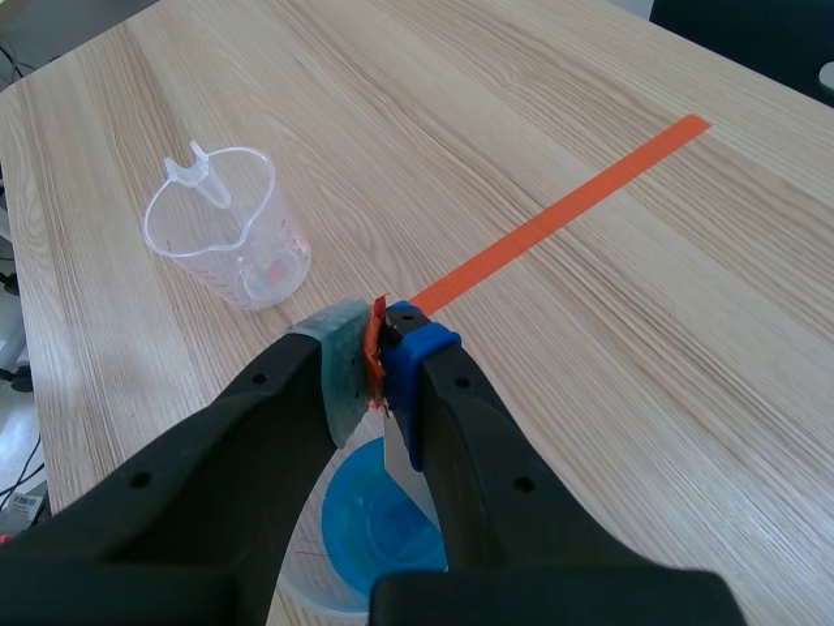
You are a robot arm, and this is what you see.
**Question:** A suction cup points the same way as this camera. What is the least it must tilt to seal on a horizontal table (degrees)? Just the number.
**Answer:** 33

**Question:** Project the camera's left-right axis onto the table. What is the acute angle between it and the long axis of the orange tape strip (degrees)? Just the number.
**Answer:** 31

